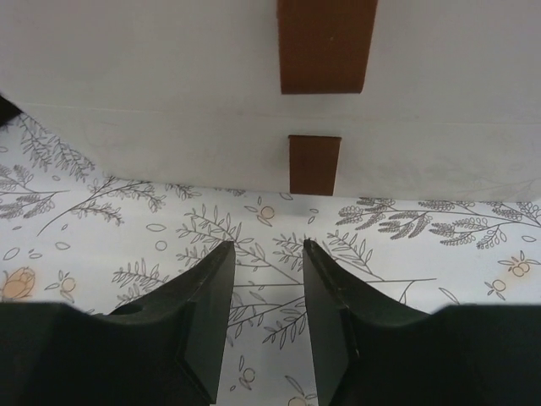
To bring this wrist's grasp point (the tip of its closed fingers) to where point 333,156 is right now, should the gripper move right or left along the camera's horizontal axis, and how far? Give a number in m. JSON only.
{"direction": "right", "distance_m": 0.026}

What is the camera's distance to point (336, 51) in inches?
2.84

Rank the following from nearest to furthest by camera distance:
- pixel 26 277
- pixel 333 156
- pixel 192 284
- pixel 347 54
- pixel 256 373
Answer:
1. pixel 347 54
2. pixel 192 284
3. pixel 333 156
4. pixel 256 373
5. pixel 26 277

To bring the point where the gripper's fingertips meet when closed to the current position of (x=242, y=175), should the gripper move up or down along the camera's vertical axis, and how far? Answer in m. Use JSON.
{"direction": "up", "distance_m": 0.035}

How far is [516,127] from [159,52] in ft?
0.387

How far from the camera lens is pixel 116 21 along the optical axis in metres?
0.085

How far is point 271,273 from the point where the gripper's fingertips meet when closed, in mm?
31

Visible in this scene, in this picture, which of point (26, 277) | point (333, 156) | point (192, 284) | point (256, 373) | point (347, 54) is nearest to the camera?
point (347, 54)

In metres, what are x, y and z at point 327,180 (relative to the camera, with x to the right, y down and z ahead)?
(0.025, -0.011, 0.145)

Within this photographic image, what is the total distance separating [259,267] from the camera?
0.177 meters

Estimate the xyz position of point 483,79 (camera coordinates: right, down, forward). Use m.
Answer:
(0.059, -0.035, 0.091)

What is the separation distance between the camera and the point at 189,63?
0.096 meters

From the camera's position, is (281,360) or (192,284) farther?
(281,360)

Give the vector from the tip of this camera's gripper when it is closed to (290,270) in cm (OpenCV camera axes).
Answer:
(1.2, 1.4, 2.6)

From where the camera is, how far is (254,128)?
0.126 metres

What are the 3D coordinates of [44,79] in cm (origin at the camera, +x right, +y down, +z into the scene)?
(-8.0, -4.5, 11.6)

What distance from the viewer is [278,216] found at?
0.185 m

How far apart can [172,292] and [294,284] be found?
0.094 metres

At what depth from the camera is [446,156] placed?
5.30 inches

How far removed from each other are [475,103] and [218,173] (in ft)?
0.382

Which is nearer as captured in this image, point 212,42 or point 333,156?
point 212,42

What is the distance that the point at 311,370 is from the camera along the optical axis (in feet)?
0.523

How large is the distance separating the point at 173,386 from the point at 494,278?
166 millimetres

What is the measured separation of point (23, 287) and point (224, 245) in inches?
5.17

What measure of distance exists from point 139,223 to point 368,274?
0.130 metres

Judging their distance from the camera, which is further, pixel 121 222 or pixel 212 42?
pixel 121 222

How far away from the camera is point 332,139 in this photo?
0.415 feet
